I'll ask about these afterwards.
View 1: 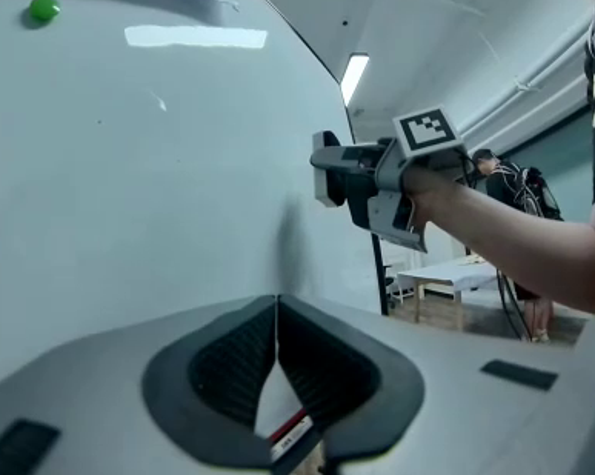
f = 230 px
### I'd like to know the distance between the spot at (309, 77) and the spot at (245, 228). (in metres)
0.52

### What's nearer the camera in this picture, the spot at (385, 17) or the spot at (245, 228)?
spot at (245, 228)

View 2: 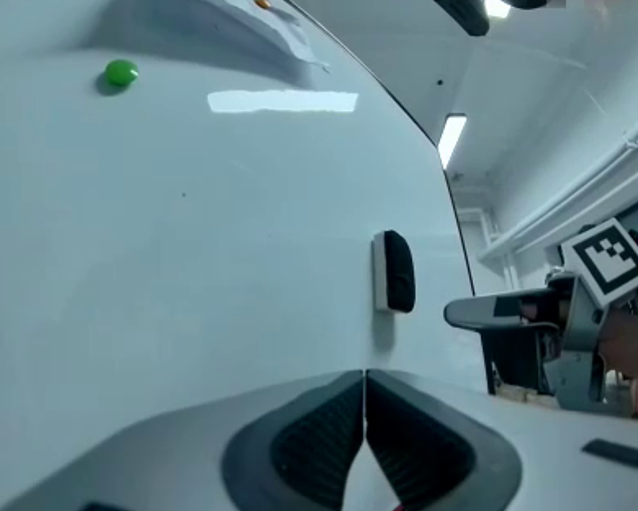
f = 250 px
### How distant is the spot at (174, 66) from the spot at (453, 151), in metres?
3.83

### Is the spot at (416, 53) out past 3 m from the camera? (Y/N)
N

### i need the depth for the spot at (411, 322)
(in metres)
0.37

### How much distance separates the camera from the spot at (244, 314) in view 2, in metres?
0.20

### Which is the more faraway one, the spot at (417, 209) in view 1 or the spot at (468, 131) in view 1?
spot at (468, 131) in view 1

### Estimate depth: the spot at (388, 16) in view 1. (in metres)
1.84

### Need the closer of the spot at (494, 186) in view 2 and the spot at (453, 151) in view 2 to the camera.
spot at (453, 151) in view 2

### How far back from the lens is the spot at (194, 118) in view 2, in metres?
0.22

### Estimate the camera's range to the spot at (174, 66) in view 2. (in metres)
0.21

